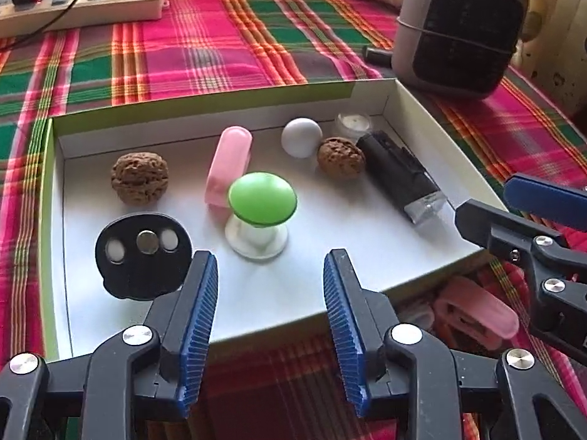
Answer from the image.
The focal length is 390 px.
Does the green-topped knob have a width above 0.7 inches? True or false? true
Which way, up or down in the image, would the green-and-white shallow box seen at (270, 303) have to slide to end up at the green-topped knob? up
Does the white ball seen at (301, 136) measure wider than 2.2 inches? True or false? false
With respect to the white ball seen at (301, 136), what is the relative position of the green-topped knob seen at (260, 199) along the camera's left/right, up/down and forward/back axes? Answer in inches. left: 1.0 inches; down: 1.3 inches; back: 2.2 inches
